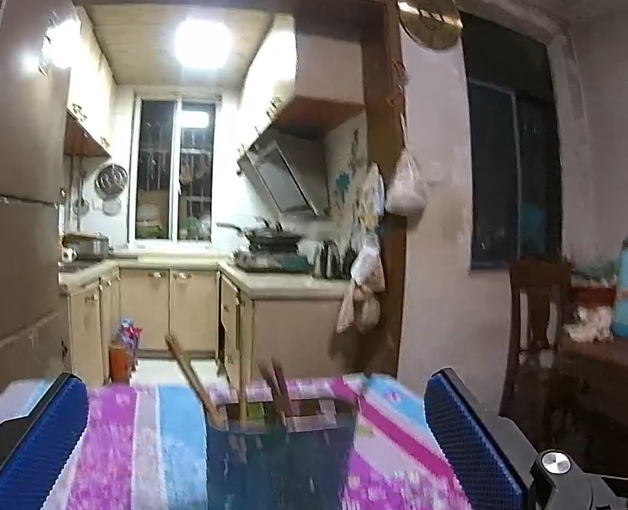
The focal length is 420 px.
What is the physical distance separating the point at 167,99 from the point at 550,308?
344.5cm

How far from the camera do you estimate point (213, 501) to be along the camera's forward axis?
1.165 ft

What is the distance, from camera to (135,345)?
109.59 inches

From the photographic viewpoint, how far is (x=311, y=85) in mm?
1867

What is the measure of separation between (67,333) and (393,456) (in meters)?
1.545

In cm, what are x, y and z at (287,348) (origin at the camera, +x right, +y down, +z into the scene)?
(-11.3, 42.0, 187.9)

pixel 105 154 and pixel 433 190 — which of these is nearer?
pixel 433 190

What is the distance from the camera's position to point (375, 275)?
175.1 centimetres

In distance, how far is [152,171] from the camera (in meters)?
3.535

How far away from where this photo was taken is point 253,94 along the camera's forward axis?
2832 millimetres

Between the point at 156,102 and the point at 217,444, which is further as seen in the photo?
the point at 156,102

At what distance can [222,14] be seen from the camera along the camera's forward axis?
2221 millimetres

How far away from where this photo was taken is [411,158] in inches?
66.24

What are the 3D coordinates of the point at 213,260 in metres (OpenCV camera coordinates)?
(-0.789, 0.047, 3.281)

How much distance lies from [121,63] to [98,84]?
0.399 meters

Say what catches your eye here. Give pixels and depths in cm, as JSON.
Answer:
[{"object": "blue perforated utensil holder", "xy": [280, 470], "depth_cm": 35.6}, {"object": "striped floral tablecloth", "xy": [119, 504], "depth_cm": 37.4}, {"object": "wooden chair", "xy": [538, 326], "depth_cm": 193.3}]

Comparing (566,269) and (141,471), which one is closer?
(141,471)

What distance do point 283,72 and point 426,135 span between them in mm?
809
